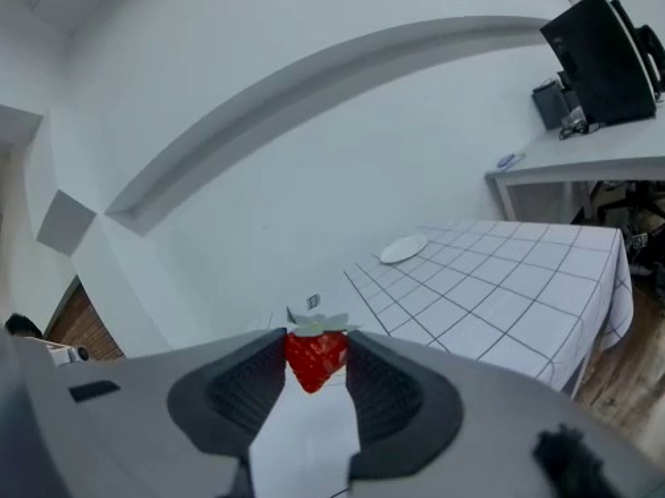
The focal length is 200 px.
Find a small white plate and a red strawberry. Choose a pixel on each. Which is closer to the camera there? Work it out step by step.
Small white plate: at (402, 249), depth ~ 58.0 cm
Red strawberry: at (317, 357), depth ~ 9.7 cm
Compare the depths: 9.7 < 58.0
Closer to the camera: red strawberry
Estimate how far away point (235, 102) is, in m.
0.59
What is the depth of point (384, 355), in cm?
7.4
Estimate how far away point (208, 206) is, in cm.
76.4
